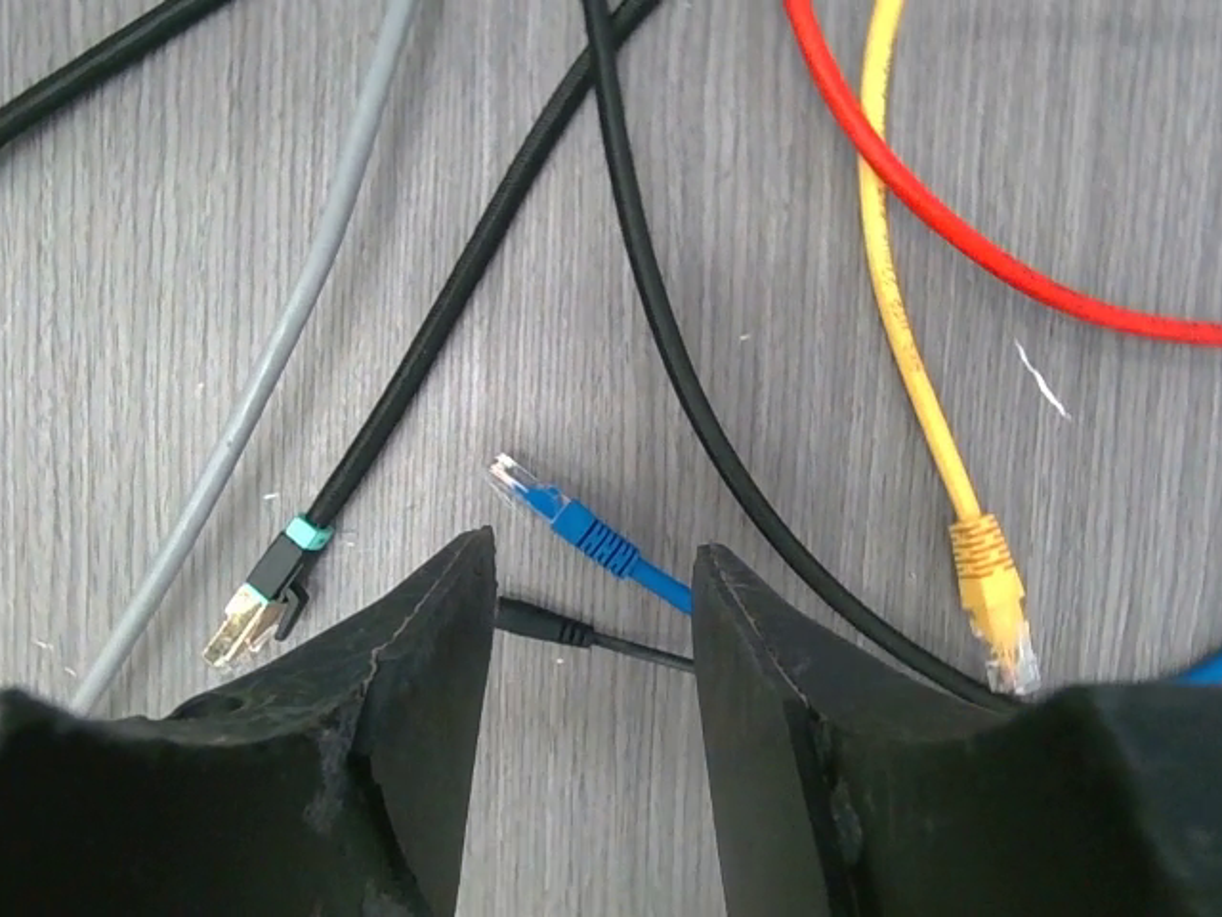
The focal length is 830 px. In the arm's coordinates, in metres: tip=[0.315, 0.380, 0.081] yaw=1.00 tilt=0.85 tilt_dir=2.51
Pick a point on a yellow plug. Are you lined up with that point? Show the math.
Yellow plug: at (986, 572)
Where the gripper would land if it went straight down: (572, 522)
Offset right in the picture ≈ 0.103 m
Offset up in the picture ≈ -0.012 m
Picture right, in the arm's axes = (cos(yaw), sin(yaw)) = (cos(1.00), sin(1.00)) = (0.540, 0.841)
Picture up, in the arm's axes = (-sin(yaw), cos(yaw)) = (-0.841, 0.540)
Move = offset right × picture right + offset up × picture up = 0.103 × (0.540, 0.841) + (-0.012) × (-0.841, 0.540) = (0.066, 0.080) m
Goal = tip + move = (0.315, 0.380) + (0.066, 0.080) = (0.381, 0.460) m
Length of the move = √(0.066² + 0.080²) = 0.104 m
Lined up (within 0.02 m)? 0.104 ≥ 0.02, so no
